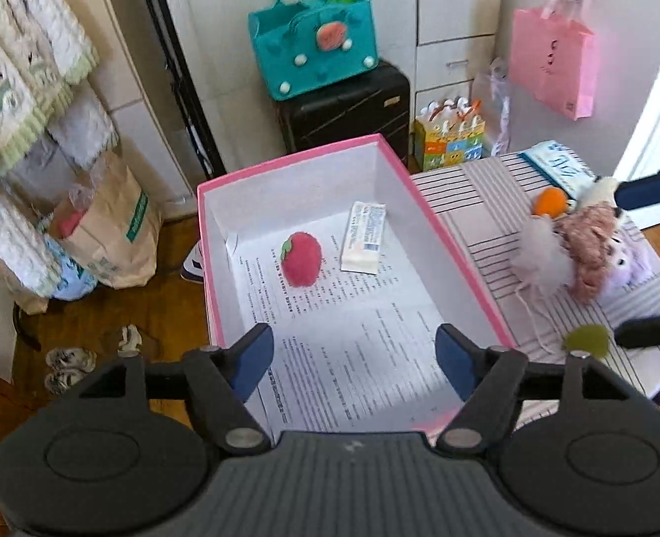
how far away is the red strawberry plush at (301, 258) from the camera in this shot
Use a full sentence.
The camera sees the red strawberry plush at (301, 258) at a depth of 38 centimeters.
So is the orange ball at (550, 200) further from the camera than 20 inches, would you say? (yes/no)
No
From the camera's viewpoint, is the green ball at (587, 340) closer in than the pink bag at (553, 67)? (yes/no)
Yes
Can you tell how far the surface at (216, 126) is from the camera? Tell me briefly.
The surface at (216, 126) is at a depth of 102 centimeters.
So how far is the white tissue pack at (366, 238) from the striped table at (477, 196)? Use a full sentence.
The distance from the white tissue pack at (366, 238) to the striped table at (477, 196) is 18 centimeters.
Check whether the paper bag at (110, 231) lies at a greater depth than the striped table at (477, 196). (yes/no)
Yes
